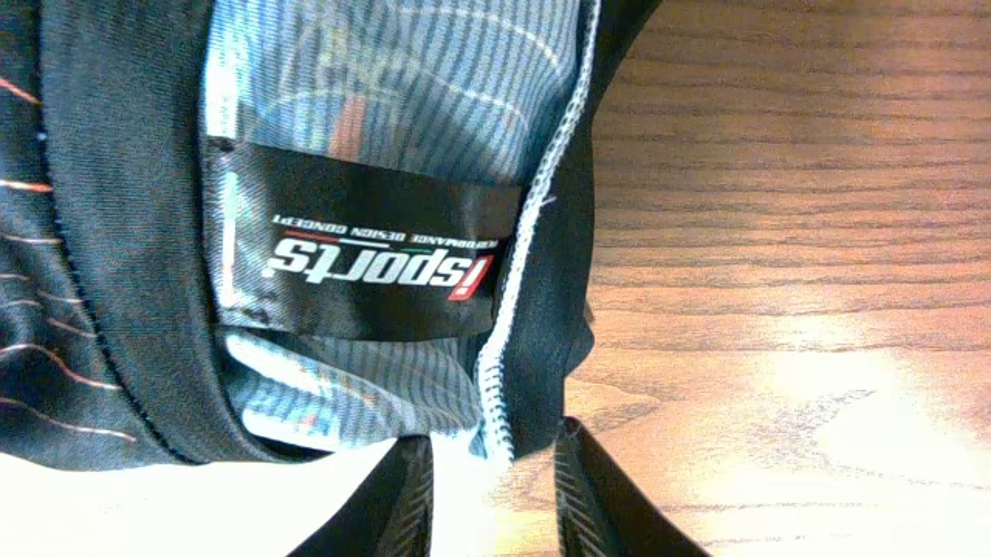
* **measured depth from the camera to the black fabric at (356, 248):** 3.0 inches
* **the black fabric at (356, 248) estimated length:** 1.8 inches
